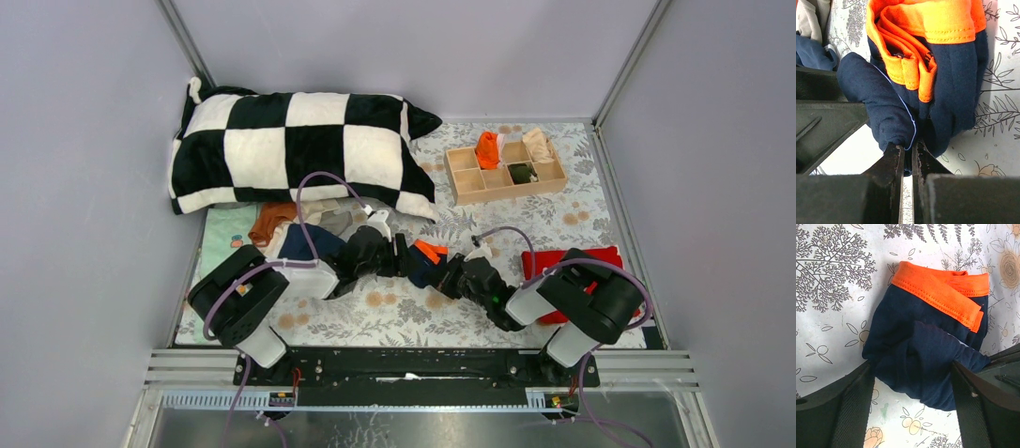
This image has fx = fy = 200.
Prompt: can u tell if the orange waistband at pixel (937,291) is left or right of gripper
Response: right

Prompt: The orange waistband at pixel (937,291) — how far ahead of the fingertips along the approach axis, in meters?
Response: 0.04

